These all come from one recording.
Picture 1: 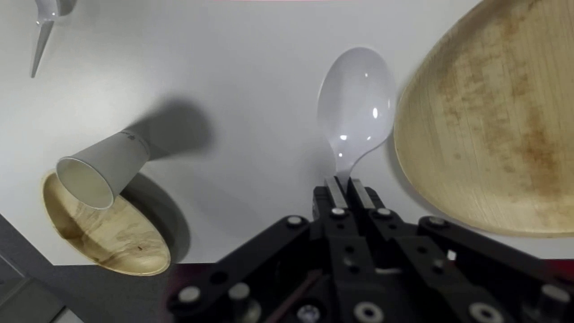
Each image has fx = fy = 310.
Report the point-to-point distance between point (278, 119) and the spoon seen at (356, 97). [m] 0.188
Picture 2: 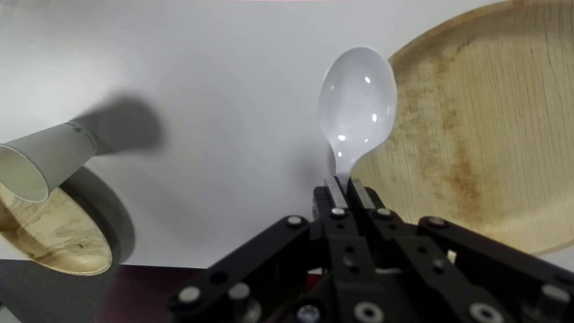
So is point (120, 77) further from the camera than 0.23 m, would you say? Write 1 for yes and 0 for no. 1
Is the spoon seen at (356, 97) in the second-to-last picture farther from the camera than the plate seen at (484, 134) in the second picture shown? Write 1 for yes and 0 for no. 0
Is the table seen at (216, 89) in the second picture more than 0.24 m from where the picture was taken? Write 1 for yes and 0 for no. 1
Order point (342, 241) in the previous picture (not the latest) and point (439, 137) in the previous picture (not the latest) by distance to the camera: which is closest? point (342, 241) in the previous picture (not the latest)
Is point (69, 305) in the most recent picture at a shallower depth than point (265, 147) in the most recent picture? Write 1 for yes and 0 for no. 0
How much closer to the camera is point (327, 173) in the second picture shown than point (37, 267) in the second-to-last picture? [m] 2.291
